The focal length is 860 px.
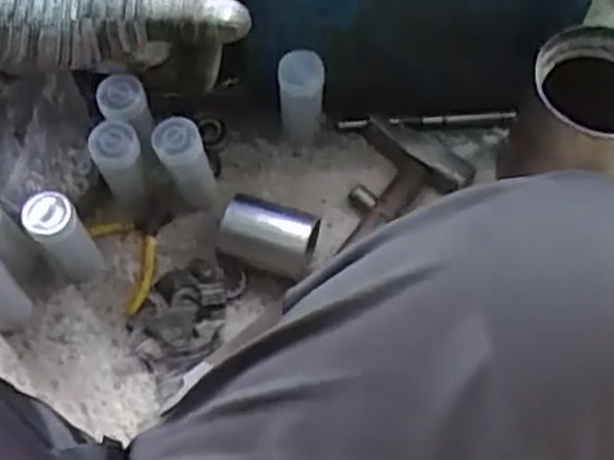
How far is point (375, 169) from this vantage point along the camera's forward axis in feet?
2.883

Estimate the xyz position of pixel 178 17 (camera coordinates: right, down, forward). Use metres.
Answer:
(-0.067, -0.111, 0.450)

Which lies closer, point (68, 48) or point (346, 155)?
point (68, 48)

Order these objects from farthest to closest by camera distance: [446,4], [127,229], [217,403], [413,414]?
[127,229] → [446,4] → [217,403] → [413,414]

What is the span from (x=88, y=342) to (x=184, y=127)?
0.750 ft

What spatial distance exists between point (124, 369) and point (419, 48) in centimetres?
41.7

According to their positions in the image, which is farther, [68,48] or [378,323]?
[68,48]

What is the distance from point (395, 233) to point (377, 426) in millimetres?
105

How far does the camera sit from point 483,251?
1.013ft

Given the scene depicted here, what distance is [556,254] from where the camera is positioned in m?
0.293

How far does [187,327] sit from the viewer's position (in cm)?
80.8

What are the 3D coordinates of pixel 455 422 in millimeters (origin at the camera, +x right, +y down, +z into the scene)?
(50, 65, 288)

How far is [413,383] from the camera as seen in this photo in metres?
0.297

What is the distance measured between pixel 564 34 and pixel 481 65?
8.8 centimetres

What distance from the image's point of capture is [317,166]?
91.0 centimetres

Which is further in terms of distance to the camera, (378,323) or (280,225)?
(280,225)

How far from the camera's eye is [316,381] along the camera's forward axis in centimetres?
32.9

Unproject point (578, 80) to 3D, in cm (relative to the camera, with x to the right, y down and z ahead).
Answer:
(25.0, -13.8, 78.9)

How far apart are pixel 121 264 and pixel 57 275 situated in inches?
2.48

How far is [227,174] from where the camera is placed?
2.994 ft

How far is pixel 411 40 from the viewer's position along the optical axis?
2.688 ft

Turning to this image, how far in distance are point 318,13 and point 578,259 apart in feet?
1.830

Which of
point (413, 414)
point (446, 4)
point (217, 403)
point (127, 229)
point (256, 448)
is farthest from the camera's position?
point (127, 229)
